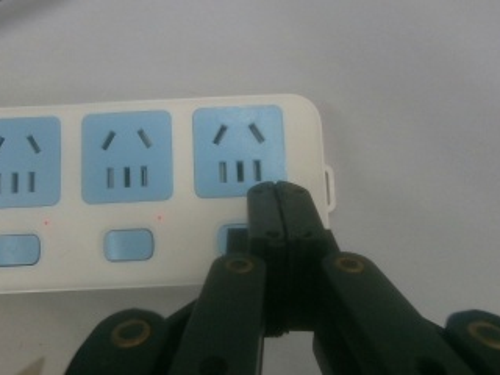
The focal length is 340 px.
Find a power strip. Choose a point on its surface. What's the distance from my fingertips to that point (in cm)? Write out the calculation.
Where the fingertips would meet: at (271, 207), depth ≈ 11.2 cm
Power strip: at (78, 197), depth ≈ 12.5 cm
Forward = object depth − fingertip depth = 12.5 − 11.2 = 1.3 cm
Right of the fingertips ≈ -7.0 cm
Down from the fingertips ≈ -0.3 cm
Total distance = √(forward² + right² + down²) = √(1.3² + (-7.0)² + (-0.3)²) = 7.1 cm
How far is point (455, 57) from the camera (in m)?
0.163
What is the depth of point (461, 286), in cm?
15.3
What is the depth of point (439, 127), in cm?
16.0
